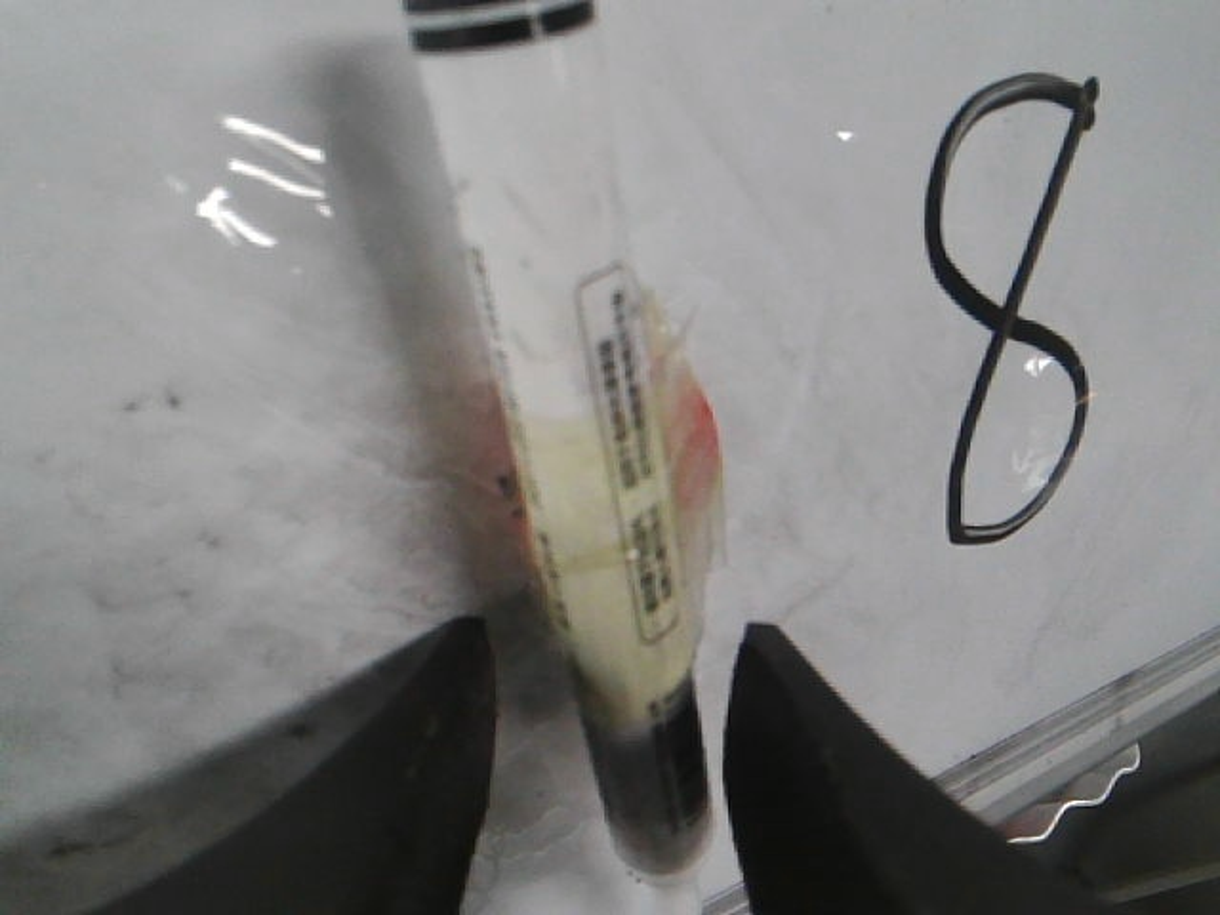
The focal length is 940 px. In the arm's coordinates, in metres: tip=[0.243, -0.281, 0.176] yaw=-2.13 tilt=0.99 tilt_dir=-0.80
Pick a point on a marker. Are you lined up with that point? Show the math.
Marker: at (572, 382)
Spot straight below the gripper: (607, 686)
Error right in the picture ~ -0.019 m
Error up in the picture ~ 0.015 m
Picture right, in the arm's axes = (cos(yaw), sin(yaw)) = (cos(-2.13), sin(-2.13)) = (-0.531, -0.848)
Picture up, in the arm's axes = (-sin(yaw), cos(yaw)) = (0.848, -0.531)
Move = error right * picture right + error up * picture up = -0.019 * (-0.531, -0.848) + 0.015 * (0.848, -0.531) = (0.023, 0.008) m
Goal = tip + move = (0.243, -0.281) + (0.023, 0.008) = (0.266, -0.273) m
Distance to move = sqrt(0.023**2 + 0.008**2) = 0.024 m
Lined up (within 0.02 m)? 0.024 >= 0.02, so no
